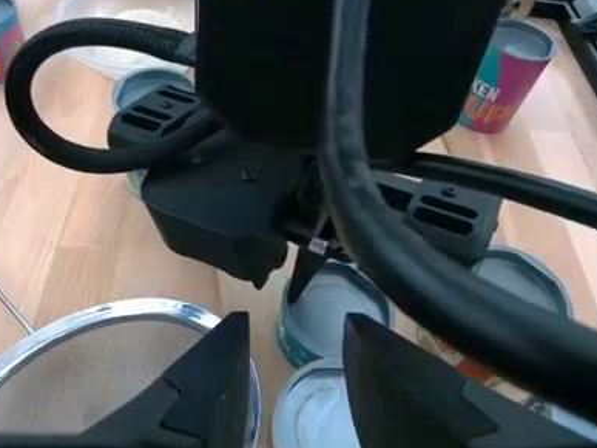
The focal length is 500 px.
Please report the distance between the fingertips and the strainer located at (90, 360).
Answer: 23.4 centimeters.
